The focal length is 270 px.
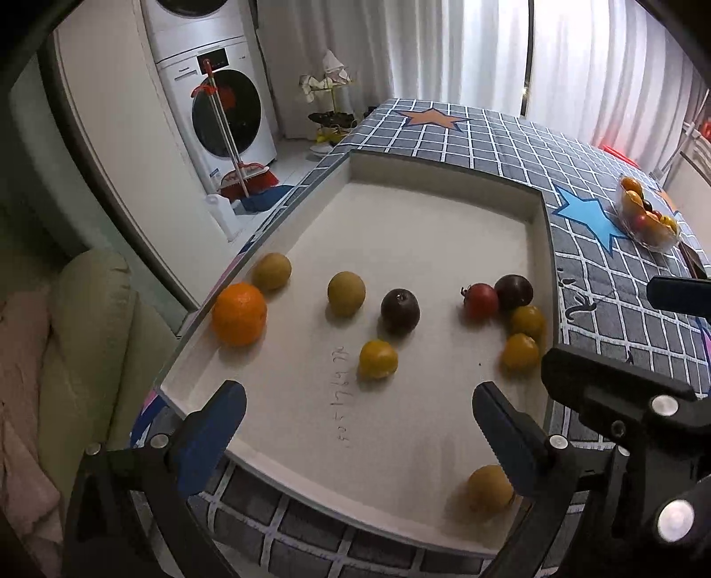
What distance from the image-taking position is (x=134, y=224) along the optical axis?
0.568 meters

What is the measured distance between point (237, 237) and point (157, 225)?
1.593ft

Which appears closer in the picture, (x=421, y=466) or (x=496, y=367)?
(x=421, y=466)

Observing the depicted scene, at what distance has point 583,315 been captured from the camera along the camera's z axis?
166 millimetres

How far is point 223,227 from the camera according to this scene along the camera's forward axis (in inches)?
41.19

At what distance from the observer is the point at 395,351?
16.5 cm

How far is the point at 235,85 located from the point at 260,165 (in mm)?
522

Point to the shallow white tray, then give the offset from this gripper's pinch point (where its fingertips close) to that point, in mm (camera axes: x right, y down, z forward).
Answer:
(444, 176), offset (87, -164, 116)

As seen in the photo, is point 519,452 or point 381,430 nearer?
point 519,452

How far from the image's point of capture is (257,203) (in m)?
1.173

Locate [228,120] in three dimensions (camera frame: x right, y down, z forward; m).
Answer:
(-0.646, -0.914, 1.027)

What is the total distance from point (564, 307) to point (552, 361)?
145 millimetres

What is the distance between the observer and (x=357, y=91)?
131.0 centimetres

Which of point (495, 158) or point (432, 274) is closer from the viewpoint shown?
point (432, 274)

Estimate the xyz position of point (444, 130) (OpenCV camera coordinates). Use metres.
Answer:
(0.145, -0.296, 0.382)

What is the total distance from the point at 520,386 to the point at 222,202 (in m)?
1.196

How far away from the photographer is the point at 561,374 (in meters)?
0.065

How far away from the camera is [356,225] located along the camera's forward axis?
23.9 centimetres
